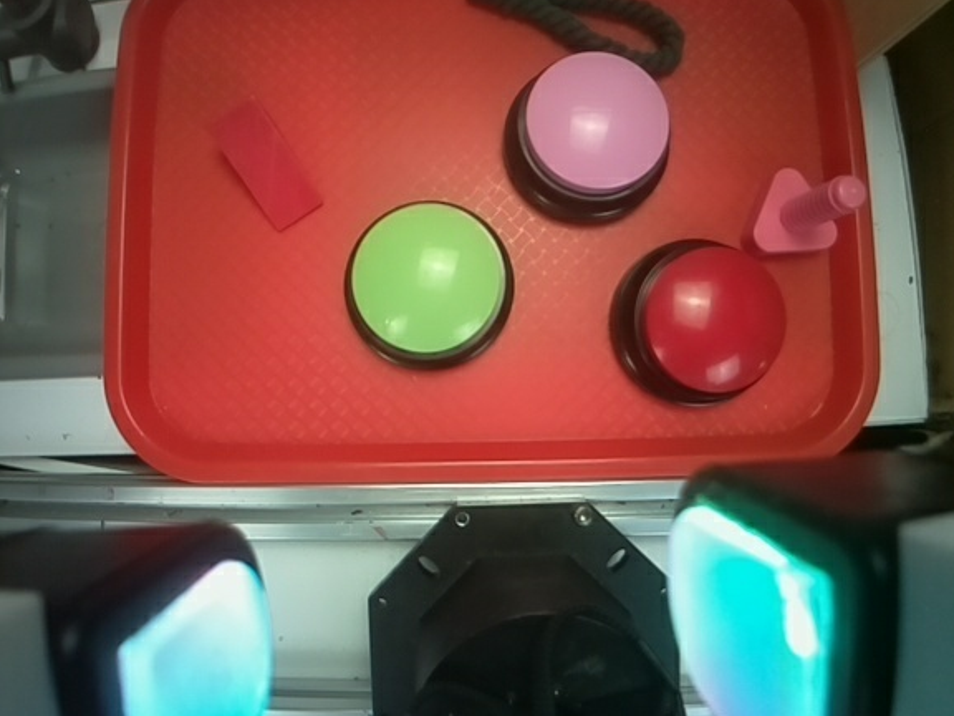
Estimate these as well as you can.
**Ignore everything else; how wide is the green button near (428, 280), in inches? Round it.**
3 in

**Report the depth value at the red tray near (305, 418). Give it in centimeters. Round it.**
28 cm

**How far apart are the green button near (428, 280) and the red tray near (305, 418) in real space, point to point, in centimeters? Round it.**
10 cm

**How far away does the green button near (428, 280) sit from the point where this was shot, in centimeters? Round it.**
25 cm

